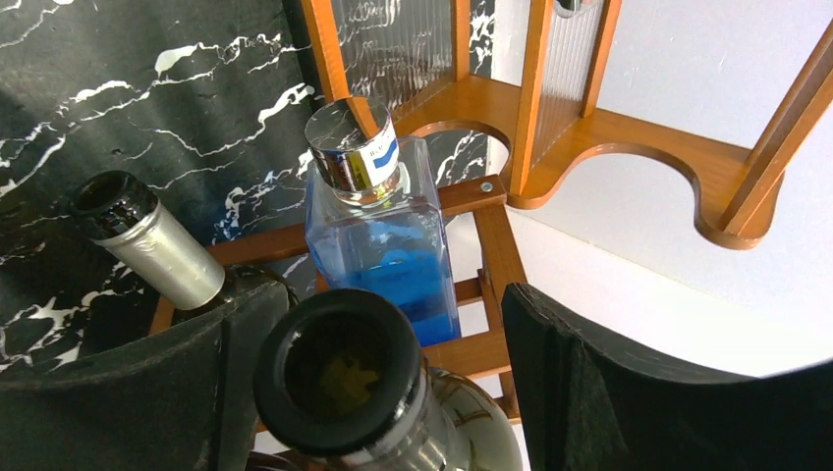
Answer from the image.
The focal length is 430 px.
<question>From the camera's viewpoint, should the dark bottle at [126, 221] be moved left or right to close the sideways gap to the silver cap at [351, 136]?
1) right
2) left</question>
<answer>1)</answer>
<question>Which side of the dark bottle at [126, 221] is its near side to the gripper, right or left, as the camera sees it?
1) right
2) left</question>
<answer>1)</answer>
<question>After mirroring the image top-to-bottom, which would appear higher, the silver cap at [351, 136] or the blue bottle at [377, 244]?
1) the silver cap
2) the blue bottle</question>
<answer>2)</answer>
